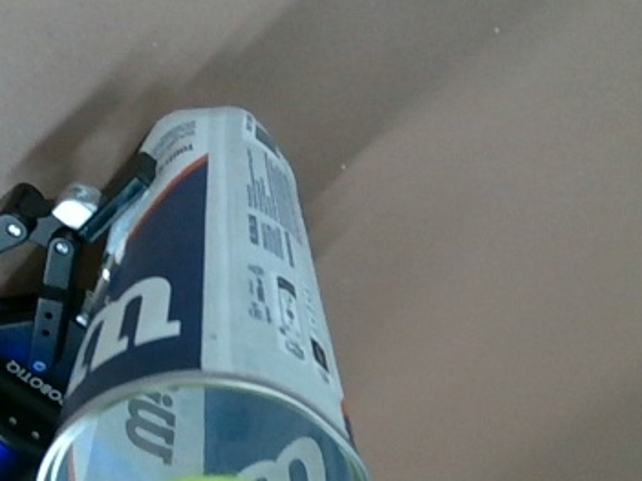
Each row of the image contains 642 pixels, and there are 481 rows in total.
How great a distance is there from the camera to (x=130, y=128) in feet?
1.055

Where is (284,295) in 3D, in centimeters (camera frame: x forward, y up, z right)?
(18.3, -1.4, -1.0)

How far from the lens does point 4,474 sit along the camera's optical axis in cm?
25.3

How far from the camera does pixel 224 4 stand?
0.994 ft

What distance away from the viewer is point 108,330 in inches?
6.79

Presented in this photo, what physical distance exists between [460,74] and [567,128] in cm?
6.3

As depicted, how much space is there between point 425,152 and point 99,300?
192 mm

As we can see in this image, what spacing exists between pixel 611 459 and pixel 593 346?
100mm

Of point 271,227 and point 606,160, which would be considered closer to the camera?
point 271,227

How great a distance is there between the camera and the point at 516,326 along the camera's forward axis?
16.12 inches

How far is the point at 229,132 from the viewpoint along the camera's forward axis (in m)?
0.267

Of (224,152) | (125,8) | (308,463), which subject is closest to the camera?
(308,463)

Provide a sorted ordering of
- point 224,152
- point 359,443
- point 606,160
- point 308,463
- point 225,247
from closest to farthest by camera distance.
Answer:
1. point 308,463
2. point 225,247
3. point 224,152
4. point 606,160
5. point 359,443

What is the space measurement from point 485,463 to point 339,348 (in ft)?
0.464

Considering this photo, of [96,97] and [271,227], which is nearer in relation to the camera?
[271,227]

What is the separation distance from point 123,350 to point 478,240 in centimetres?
25.4

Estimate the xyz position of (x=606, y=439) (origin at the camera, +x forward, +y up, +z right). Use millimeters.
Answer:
(463, -128, 181)

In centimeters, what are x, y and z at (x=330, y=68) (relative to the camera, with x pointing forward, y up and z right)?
(32.4, 7.7, 0.3)

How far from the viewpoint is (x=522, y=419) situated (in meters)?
0.447

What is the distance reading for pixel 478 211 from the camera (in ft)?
1.213

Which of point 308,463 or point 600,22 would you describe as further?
point 600,22

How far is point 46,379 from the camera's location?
0.273 metres

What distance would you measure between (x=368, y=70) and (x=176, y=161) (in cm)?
11.3
